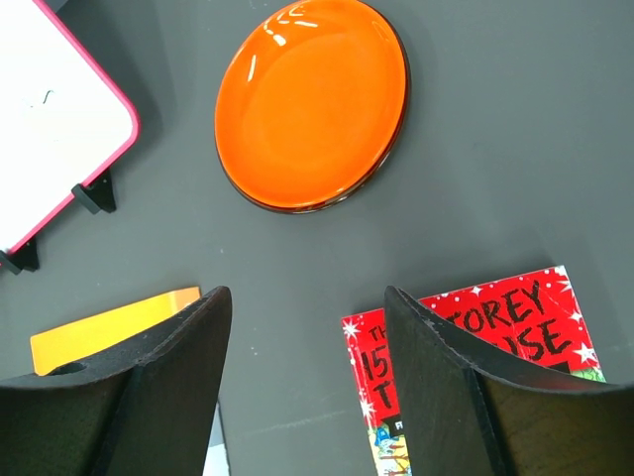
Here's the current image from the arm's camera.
(1) Who's farther from the camera here, the spot at pixel column 112, row 449 or the spot at pixel column 220, row 256?
(a) the spot at pixel column 112, row 449
(b) the spot at pixel column 220, row 256
Solution: b
(2) Distance between the spot at pixel column 112, row 449 and the spot at pixel column 588, row 234 please
(a) 0.15 m
(b) 0.24 m
Solution: b
(3) Let me know the depth of the orange plate near column 312, row 104.
(a) 0.43 m
(b) 0.28 m
Solution: b
(4) whats closer to the camera the spot at pixel column 563, row 277 or the spot at pixel column 25, row 87
(a) the spot at pixel column 563, row 277
(b) the spot at pixel column 25, row 87
Solution: a
